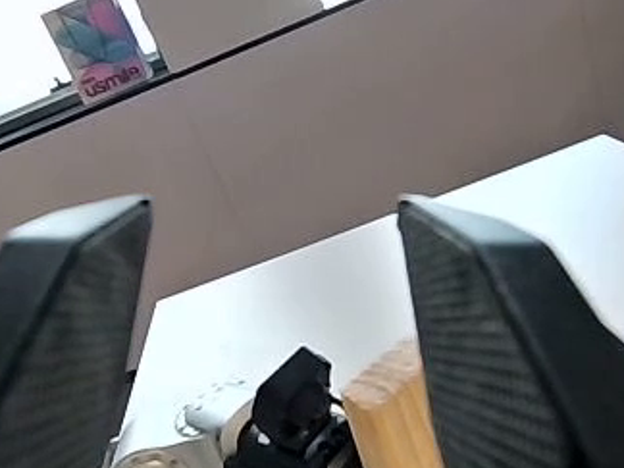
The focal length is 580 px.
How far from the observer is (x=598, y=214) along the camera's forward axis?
69.5cm

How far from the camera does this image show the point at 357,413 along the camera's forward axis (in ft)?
0.659

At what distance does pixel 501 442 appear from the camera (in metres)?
0.074

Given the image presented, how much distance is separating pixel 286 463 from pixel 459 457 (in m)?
0.240

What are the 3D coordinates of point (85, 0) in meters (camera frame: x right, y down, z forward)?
(-0.667, -0.688, 1.631)

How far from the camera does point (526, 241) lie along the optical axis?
8.1cm

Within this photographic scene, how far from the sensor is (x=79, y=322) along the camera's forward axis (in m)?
0.073

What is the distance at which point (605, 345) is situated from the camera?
69 millimetres

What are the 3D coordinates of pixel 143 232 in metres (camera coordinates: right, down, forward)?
(-0.028, 0.000, 0.096)

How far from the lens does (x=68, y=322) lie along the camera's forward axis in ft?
0.230

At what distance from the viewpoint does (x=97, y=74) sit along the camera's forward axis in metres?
1.711

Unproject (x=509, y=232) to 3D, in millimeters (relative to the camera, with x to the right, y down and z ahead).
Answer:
(27, 0, 84)

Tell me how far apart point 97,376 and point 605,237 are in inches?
26.27

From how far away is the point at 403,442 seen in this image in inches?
7.89
